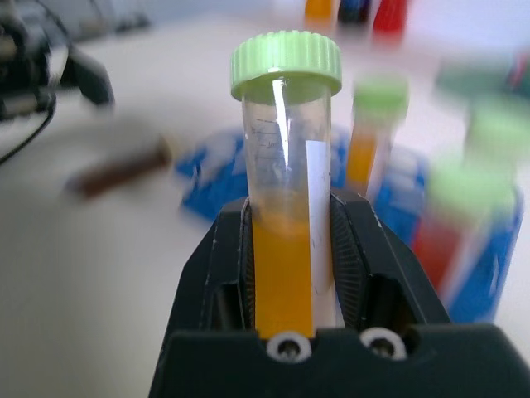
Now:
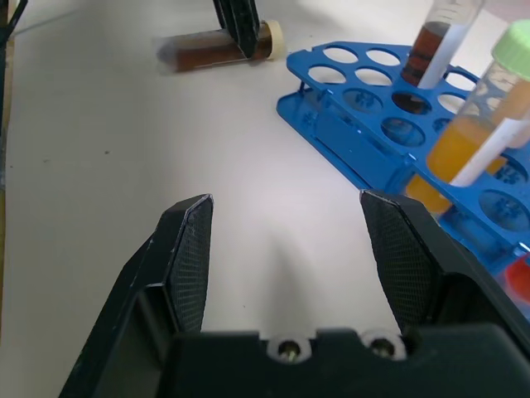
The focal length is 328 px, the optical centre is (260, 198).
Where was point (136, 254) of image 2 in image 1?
on the gripper
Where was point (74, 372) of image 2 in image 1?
on the gripper
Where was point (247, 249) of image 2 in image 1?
hidden
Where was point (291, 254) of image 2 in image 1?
hidden
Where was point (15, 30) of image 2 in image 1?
out of view
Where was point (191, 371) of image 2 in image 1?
on the gripper
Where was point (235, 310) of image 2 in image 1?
out of view
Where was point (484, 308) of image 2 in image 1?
on the gripper
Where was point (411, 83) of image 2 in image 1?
hidden
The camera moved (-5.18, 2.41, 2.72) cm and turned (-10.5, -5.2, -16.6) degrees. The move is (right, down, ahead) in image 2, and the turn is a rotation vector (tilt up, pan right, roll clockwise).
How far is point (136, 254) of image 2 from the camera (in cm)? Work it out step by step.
Match in image 1: it moves with the camera, so can't triangulate
Depth by eye ~ 6.9 cm
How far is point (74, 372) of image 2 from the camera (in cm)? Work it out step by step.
Match in image 1: it moves with the camera, so can't triangulate
Depth by eye ~ 5.5 cm
